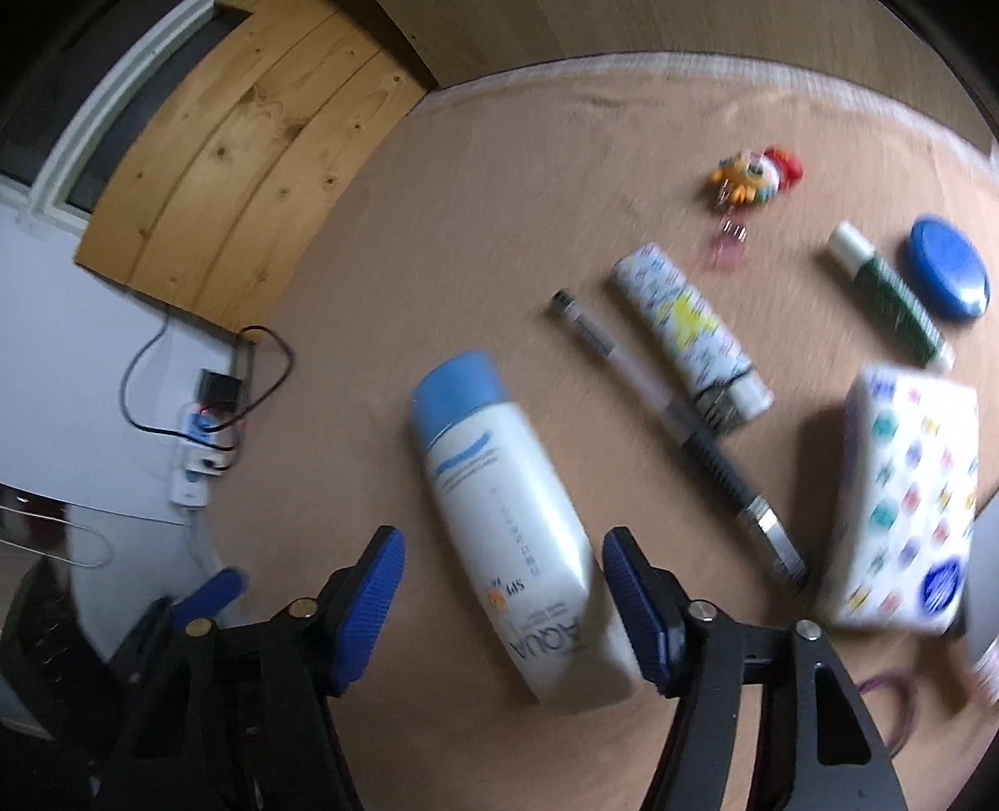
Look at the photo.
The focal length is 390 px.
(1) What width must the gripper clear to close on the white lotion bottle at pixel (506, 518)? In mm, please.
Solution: Just about 44 millimetres.
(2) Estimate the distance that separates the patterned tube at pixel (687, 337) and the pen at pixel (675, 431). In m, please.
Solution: 0.034 metres or so.
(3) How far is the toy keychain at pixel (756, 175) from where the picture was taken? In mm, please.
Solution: Roughly 110 millimetres from the viewpoint.
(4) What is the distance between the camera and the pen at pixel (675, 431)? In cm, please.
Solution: 12.8 centimetres, roughly.
